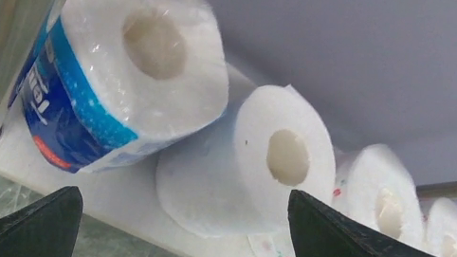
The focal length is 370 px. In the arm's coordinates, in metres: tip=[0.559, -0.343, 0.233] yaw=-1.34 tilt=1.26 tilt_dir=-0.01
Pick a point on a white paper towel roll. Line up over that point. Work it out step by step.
White paper towel roll: pixel (226, 180)
Spot straight below the gripper: (52, 238)
Offset right in the picture ≈ 0.064 m
Offset up in the picture ≈ 0.030 m
Picture right, in the arm's axes = (cos(yaw), sin(yaw)) = (cos(-1.34), sin(-1.34)) = (0.229, -0.973)
Picture up, in the arm's axes = (-sin(yaw), cos(yaw)) = (0.973, 0.229)
Move = offset right * picture right + offset up * picture up = 0.064 * (0.229, -0.973) + 0.030 * (0.973, 0.229) = (0.044, -0.055) m
Target = tip + move = (0.559, -0.343) + (0.044, -0.055) = (0.603, -0.398) m
Length of the move = sqrt(0.044^2 + (-0.055)^2) = 0.070 m
Lined up already (within 0.02 m)? 0.070 >= 0.02, so no
